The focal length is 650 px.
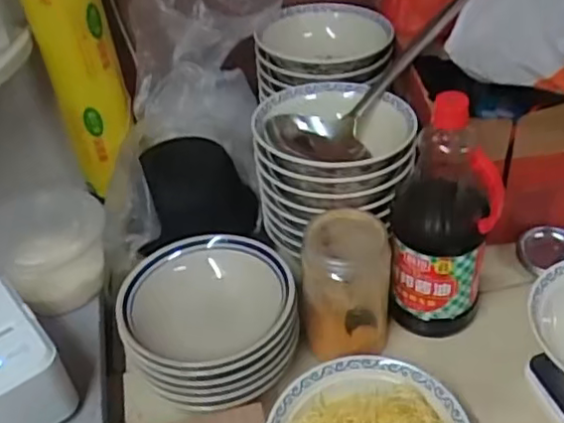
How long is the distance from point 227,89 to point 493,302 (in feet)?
1.509

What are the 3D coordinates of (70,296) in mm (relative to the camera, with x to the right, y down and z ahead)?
(-233, 94, 727)

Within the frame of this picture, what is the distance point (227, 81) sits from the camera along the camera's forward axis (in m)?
0.923

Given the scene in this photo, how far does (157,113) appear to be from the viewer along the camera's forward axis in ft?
2.799

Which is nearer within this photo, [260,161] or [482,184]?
[482,184]

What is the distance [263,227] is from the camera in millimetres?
837

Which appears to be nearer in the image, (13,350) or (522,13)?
(13,350)

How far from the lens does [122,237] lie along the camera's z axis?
824 millimetres

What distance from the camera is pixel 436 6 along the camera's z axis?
102.2 cm

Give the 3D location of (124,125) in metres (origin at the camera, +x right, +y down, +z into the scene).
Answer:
(-0.228, -0.125, 0.954)

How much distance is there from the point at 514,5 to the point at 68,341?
585 mm

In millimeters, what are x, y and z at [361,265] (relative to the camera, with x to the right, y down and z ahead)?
(80, 54, 646)

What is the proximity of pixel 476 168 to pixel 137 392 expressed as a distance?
0.429 meters

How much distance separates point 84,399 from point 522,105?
2.188 ft

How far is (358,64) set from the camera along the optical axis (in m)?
0.825

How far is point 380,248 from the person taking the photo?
0.669 m

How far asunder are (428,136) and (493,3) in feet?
0.526

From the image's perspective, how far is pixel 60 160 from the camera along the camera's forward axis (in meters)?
0.977

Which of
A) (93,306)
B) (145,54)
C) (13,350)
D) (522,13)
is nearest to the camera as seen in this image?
(13,350)

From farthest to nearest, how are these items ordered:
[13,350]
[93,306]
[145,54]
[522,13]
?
[145,54], [93,306], [522,13], [13,350]

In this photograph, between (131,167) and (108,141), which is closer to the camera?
(131,167)

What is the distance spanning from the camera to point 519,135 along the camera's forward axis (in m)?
0.760

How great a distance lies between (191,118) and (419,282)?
36.7cm
